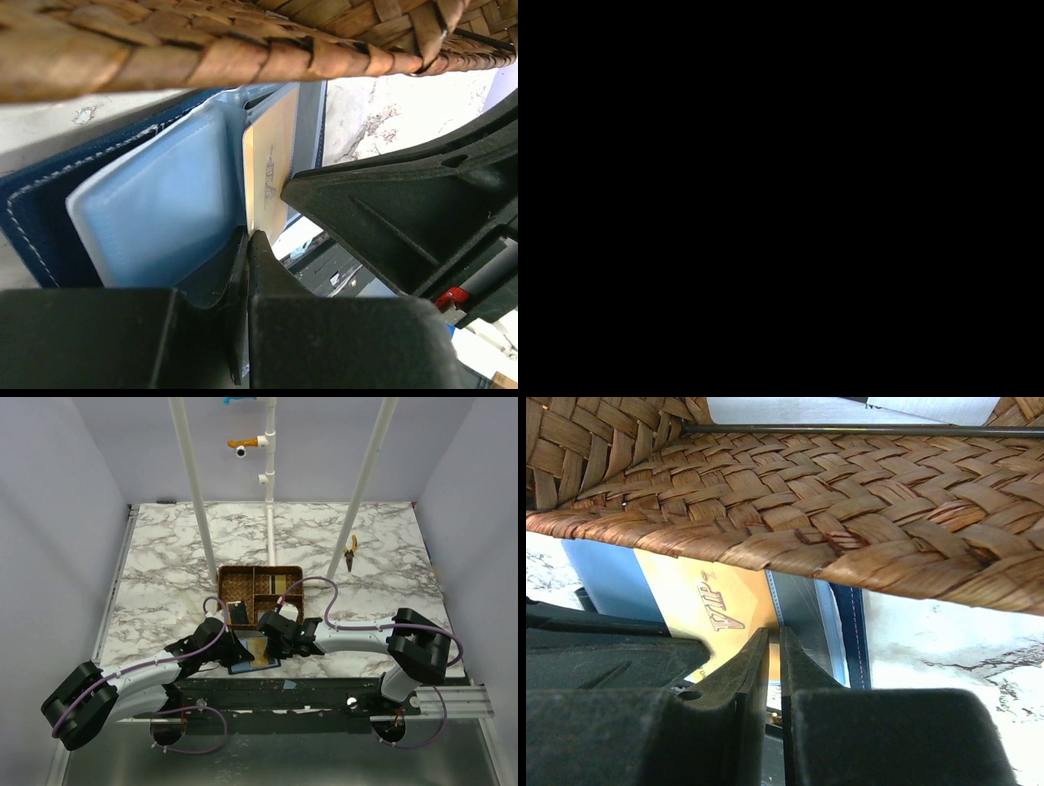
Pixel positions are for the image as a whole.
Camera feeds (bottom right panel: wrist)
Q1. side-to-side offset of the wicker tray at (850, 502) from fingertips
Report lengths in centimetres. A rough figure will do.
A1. right by 2 centimetres

